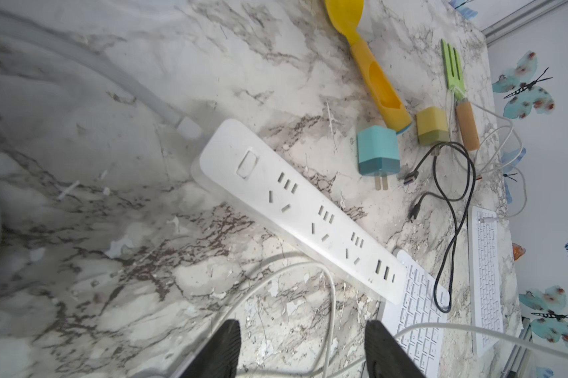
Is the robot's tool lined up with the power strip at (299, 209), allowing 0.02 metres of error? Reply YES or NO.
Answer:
YES.
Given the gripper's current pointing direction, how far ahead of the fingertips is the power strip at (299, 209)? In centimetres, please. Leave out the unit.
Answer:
8.1
